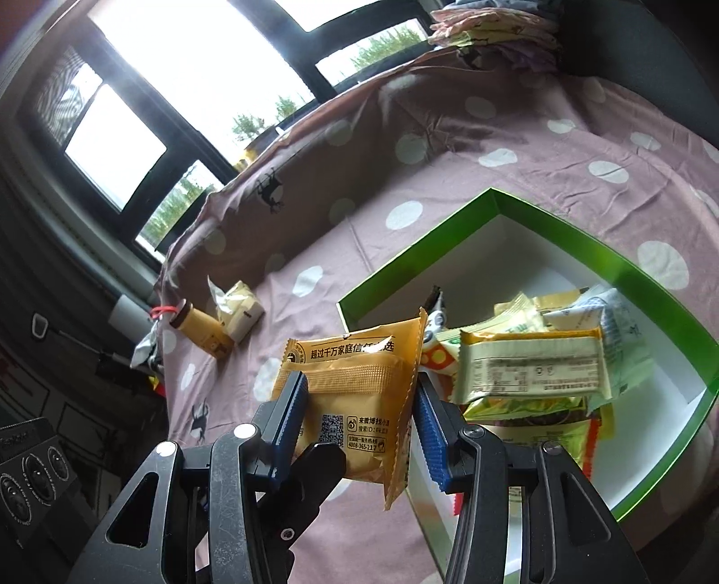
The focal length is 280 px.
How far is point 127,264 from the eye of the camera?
1.054 meters

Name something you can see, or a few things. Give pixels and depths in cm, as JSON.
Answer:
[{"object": "glossy orange snack packet", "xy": [355, 395], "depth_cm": 10.4}, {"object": "green cardboard box", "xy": [530, 207], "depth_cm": 19.6}]

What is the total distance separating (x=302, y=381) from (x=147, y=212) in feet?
4.891

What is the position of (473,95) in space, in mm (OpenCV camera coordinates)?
(252, -458, 427)

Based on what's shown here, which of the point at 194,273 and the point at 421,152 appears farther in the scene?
the point at 194,273

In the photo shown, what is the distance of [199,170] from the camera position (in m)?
1.044

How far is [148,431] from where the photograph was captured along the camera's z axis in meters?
1.534

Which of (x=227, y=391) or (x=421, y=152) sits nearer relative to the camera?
(x=227, y=391)

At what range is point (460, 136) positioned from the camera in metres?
0.431

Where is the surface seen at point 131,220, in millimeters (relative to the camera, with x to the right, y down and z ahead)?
(-1164, -448, 1029)

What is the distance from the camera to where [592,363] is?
108mm

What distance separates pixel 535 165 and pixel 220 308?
59.0 centimetres

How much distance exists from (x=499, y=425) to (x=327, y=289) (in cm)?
32.9

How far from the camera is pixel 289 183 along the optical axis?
0.564m

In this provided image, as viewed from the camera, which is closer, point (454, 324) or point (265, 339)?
point (454, 324)

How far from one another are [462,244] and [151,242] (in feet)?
5.132

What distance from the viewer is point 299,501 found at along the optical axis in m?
0.074

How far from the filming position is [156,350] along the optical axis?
0.696m
